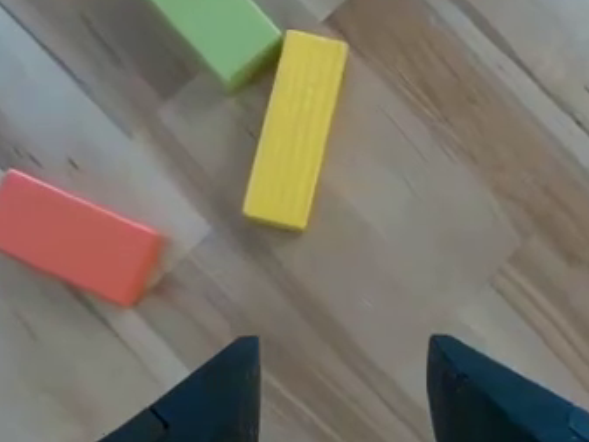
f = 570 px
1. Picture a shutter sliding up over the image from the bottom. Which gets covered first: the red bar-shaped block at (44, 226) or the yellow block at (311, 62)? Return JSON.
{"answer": "the red bar-shaped block"}
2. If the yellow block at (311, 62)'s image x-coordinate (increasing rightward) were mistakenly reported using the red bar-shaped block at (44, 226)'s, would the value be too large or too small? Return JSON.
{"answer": "too small"}
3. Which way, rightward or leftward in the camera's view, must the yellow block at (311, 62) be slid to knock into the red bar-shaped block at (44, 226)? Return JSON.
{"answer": "leftward"}
